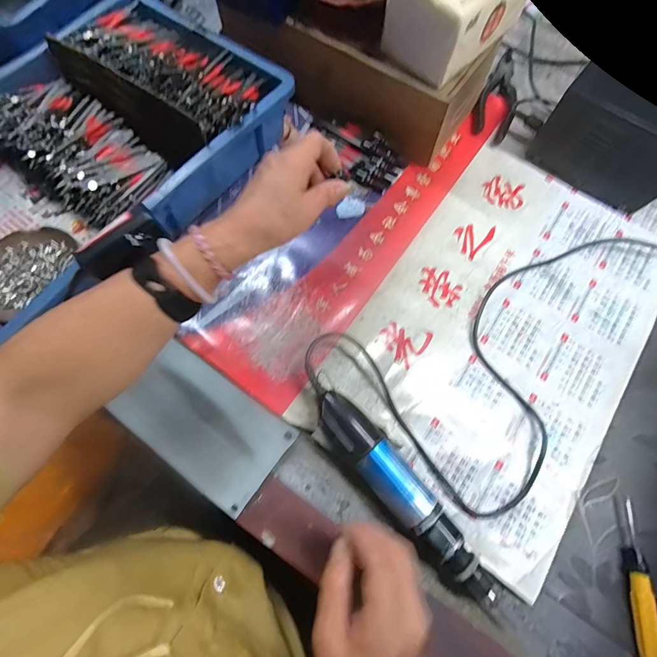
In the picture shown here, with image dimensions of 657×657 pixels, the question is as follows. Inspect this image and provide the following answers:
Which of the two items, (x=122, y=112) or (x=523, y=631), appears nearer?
(x=523, y=631)

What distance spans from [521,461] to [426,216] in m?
0.295

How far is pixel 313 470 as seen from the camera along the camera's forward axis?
1.216 ft

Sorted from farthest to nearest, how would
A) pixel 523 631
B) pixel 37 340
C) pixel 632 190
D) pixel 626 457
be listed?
pixel 632 190
pixel 626 457
pixel 523 631
pixel 37 340

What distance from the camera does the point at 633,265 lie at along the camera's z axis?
0.453 metres

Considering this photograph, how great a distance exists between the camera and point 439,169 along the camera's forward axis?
0.501 m

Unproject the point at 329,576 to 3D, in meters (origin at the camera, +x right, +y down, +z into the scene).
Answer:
(0.001, 0.174, 0.266)

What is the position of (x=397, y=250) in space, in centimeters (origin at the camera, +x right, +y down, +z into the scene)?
(8.3, -9.3, 45.4)

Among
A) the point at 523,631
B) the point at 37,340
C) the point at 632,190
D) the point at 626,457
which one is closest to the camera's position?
the point at 37,340

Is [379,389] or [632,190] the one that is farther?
[632,190]

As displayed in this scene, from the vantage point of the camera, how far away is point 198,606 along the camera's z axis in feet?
0.960

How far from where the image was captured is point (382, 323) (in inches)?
16.58

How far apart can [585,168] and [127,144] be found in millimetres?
558

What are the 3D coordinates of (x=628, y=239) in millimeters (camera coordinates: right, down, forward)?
(366, -109, 462)

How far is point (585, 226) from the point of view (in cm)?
47.0

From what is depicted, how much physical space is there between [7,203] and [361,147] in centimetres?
44.5

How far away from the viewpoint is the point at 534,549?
341 millimetres

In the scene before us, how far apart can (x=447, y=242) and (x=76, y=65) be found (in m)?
0.488

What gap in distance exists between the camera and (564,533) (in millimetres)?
346

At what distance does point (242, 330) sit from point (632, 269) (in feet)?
1.520

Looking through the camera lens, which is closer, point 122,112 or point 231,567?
point 231,567

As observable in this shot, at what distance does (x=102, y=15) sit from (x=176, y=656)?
67.9 centimetres

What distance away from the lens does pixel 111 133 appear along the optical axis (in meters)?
0.451
